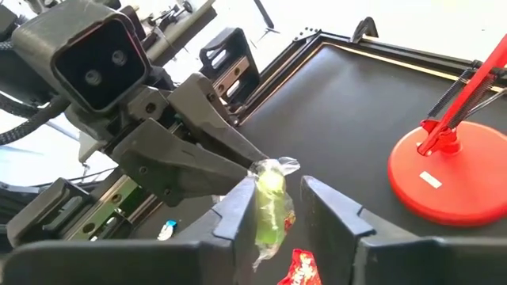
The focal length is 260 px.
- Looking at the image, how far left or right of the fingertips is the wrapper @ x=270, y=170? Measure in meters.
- Left by 0.005 m.
